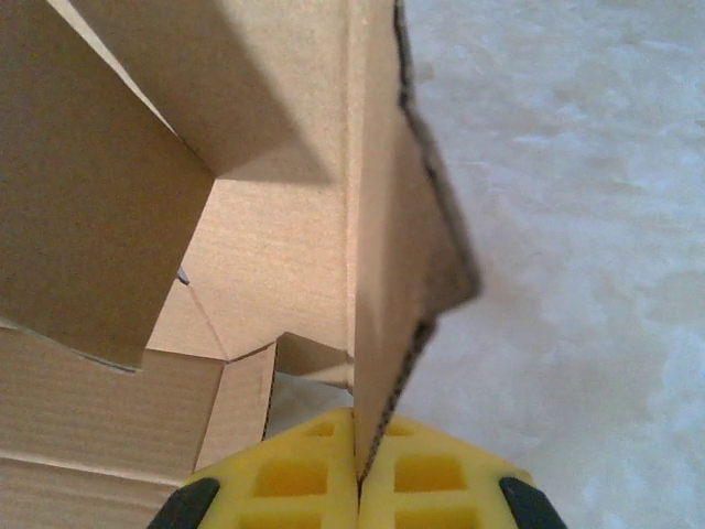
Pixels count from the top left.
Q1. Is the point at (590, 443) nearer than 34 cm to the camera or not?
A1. Yes.

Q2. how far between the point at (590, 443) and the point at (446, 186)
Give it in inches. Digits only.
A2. 4.9

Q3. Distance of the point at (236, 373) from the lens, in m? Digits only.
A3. 0.172

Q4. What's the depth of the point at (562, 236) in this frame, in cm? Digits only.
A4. 20.4

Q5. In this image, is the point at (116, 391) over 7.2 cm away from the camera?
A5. Yes.

